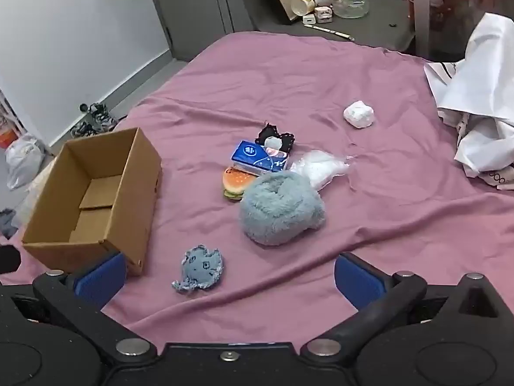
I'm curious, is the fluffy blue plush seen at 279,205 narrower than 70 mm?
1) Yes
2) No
2) No
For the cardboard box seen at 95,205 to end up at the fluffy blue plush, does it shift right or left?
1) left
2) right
2) right
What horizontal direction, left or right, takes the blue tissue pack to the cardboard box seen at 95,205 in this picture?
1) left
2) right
1) left
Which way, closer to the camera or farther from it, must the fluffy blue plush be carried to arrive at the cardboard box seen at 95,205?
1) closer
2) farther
2) farther
